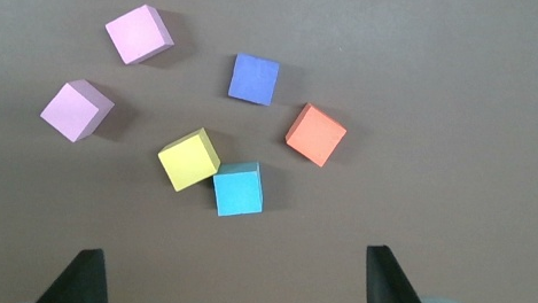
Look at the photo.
Is the orange block near <316, 134> on the gripper's right or left side?
Answer: Right.
How much farther forward along the gripper's pointing direction is the orange block near <316, 134> than the fingertips? Round it.
Answer: ~44 centimeters.
